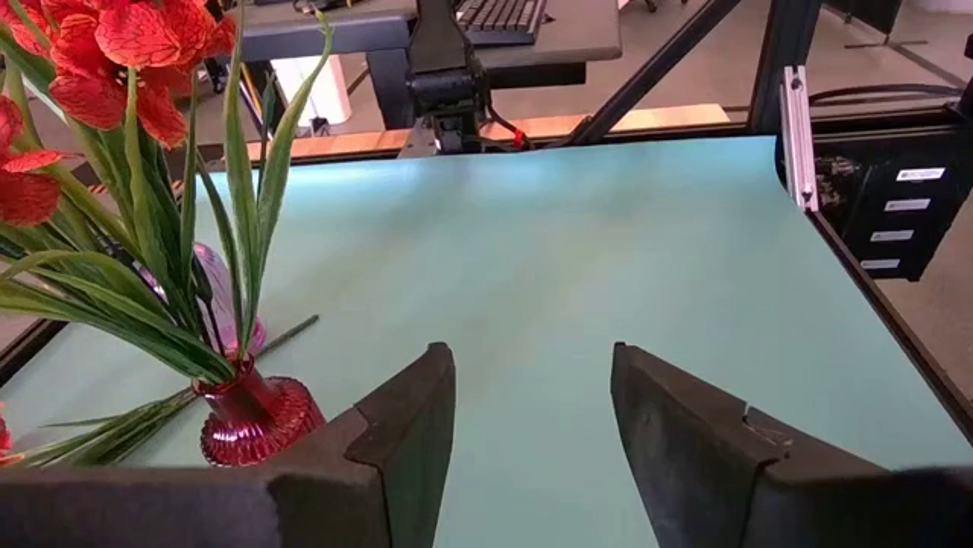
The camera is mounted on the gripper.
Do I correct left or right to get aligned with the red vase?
From what I can see, left.
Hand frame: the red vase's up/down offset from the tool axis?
Moving 3.9 inches down aligns it.
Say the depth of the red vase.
About 10.0 inches from the camera.
